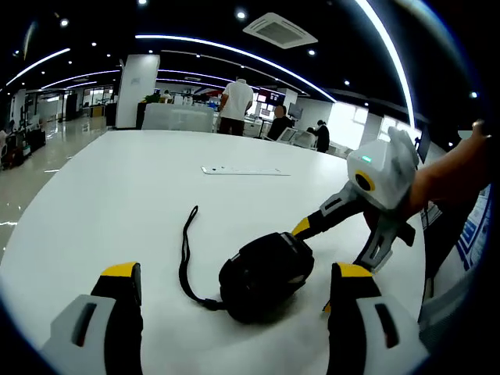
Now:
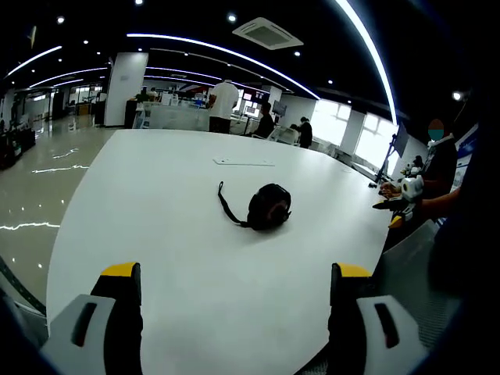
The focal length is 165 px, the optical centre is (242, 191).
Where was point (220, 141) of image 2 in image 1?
[223, 143]
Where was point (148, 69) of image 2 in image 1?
[161, 72]
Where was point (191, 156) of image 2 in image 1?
[171, 162]
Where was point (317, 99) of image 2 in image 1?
[333, 102]
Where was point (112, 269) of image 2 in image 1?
on the gripper
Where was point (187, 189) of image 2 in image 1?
[137, 218]
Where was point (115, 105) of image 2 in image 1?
[126, 107]
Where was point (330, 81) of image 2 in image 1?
[346, 82]
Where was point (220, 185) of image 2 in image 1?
[192, 212]
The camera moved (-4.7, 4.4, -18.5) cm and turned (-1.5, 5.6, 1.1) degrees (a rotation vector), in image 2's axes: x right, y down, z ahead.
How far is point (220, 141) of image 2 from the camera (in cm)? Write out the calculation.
Match in image 1: (223, 143)
Lens distortion: small
Without the rotation = (223, 143) rotated by (1.5, -5.6, -1.1) degrees = (205, 138)
Parallax in x = 205 - 220 = -15 px
Pixels from centre = 205 - 242 = -37 px
Depth = (focal length * move right - pixels from centre * move ahead) / parallax = (165 * (-4.7) - (-37) * (-18.5)) / (-15) = (-775.5 - 684.5) / (-15) = -1460 / (-15) = 97.3 cm
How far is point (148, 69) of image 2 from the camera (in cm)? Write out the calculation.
Match in image 1: (161, 72)
Lens distortion: too large to triangulate
Depth by eye ≈ 432.1 cm
